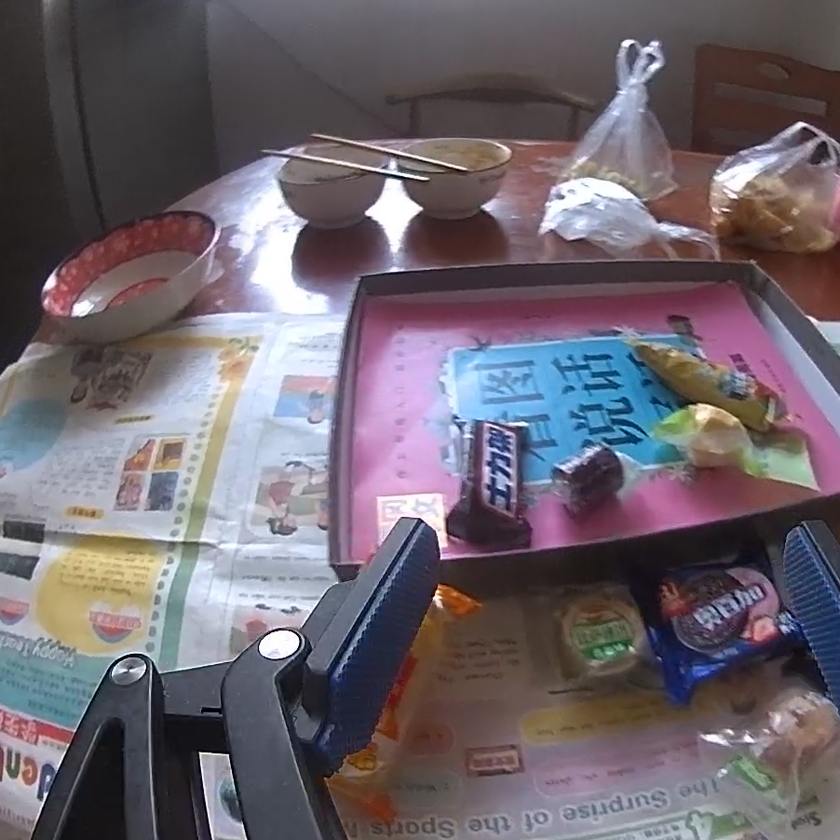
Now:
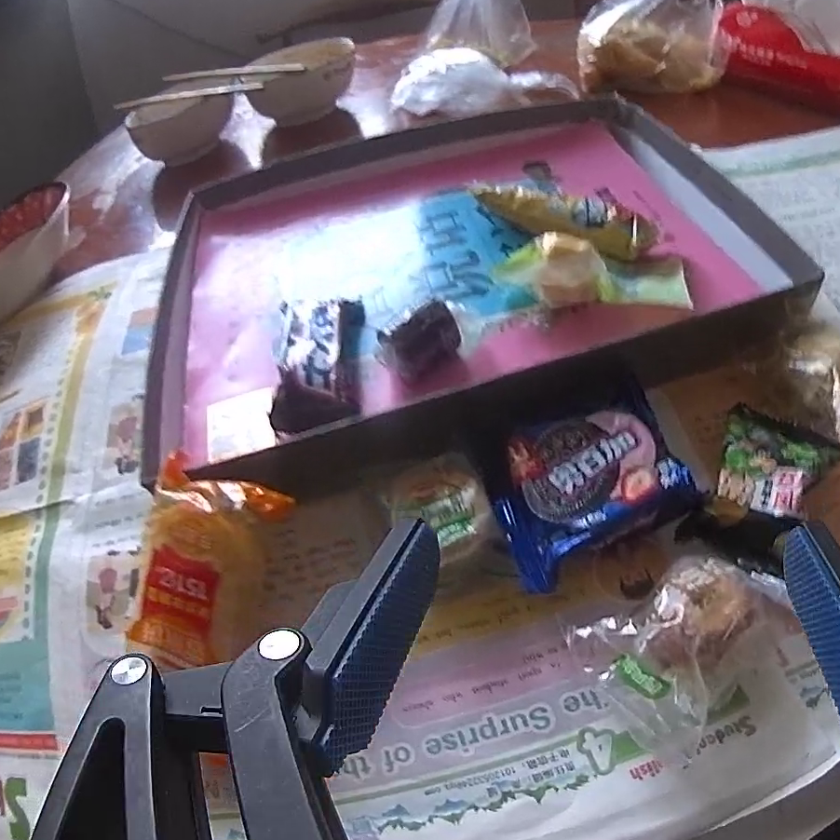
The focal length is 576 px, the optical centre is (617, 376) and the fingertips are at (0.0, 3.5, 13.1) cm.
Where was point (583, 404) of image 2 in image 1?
[720, 556]
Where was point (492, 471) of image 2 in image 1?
[646, 603]
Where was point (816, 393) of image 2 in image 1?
out of view
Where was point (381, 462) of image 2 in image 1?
[552, 582]
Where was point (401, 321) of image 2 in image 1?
[578, 464]
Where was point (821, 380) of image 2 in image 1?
out of view
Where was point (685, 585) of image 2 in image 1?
[794, 710]
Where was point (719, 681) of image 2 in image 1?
[806, 782]
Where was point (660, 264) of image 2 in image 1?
[784, 437]
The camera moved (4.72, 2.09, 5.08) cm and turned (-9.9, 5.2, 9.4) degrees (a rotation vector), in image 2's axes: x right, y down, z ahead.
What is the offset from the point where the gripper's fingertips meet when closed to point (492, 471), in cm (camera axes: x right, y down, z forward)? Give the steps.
Match in image 1: (646, 603)
Lens distortion: small
Without the rotation = (646, 603) rotated by (9.9, -5.2, -9.4) degrees = (621, 491)
Shift in x = 621 − 492 = 129 px
Pixels from centre = 621 − 617 = 4 px
Depth = (focal length × move right − pixels from centre × move ahead) ÷ shift = (576 × 4.72 − 4 × 5.08) ÷ 129 = (2718.72 − 20.32) ÷ 129 = 2698.4 ÷ 129 = 20.9 cm
Right of the camera ≈ -4.7 cm
Down from the camera ≈ 3.6 cm
Offset = (right, down, depth) − fingertips = (-4.7, 3.6, 20.9) − (0.0, 3.5, 13.1) = (-4.7, 0.1, 7.8) cm
Between the fingers? no
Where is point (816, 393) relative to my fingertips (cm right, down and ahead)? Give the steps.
Match in image 1: out of view, so can't triangulate
Estimated depth ≈ 22.5 cm
Right of the camera ≈ 8.1 cm
Down from the camera ≈ 0.7 cm
Offset = (right, down, depth) − fingertips = (8.1, 0.7, 22.5) − (0.0, 3.5, 13.1) = (8.1, -2.8, 9.4) cm
Between the fingers? no
